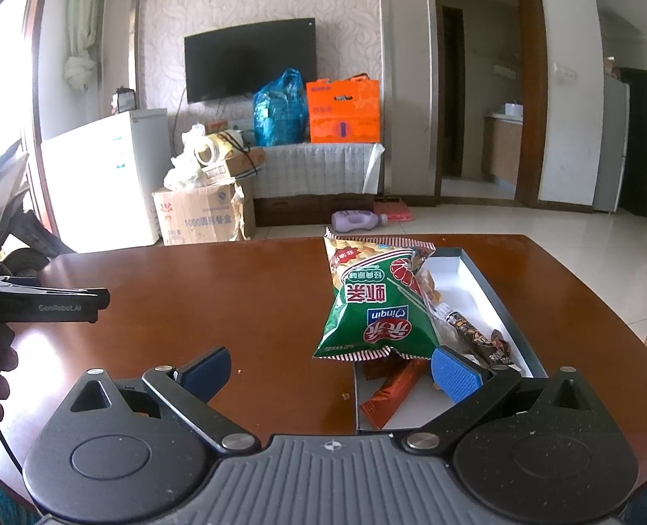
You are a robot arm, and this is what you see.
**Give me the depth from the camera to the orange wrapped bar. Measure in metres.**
0.29 m.

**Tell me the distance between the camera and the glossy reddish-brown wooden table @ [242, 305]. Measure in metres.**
0.51 m.

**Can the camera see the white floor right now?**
Yes.

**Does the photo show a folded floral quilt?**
No.

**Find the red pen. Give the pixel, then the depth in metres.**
Red pen not found.

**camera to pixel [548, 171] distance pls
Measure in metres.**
2.72 m.

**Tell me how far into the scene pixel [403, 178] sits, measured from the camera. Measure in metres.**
2.79 m.

